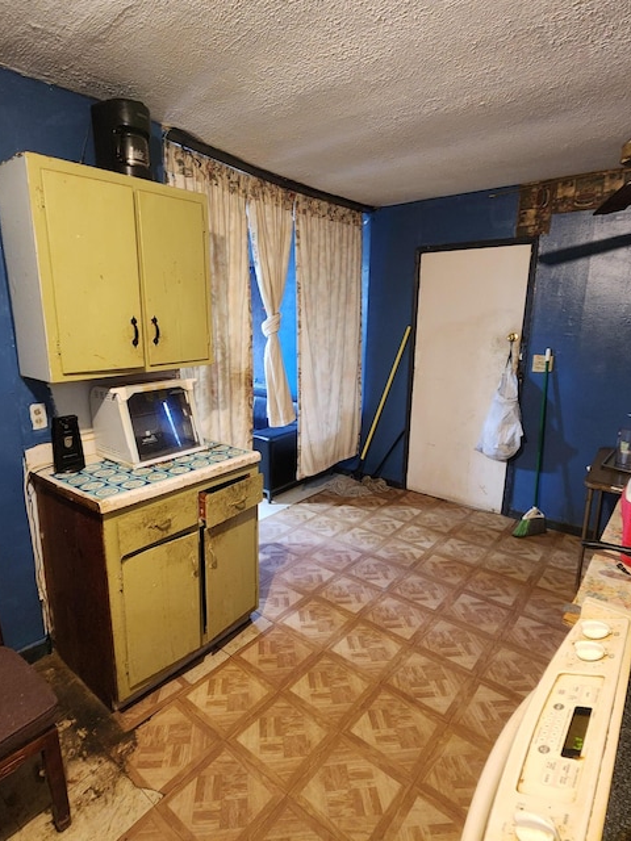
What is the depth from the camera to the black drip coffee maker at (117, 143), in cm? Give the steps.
Opposite edges: (121, 98), (121, 174)
Real size parallel to the image plane ≈ 29.7 cm
Size in pixels = 174 - 98 = 76 px
Focal length ≈ 460 px
Depth = focal length × real size / size in pixels = 460 × 29.7 / 76 = 179.8 cm
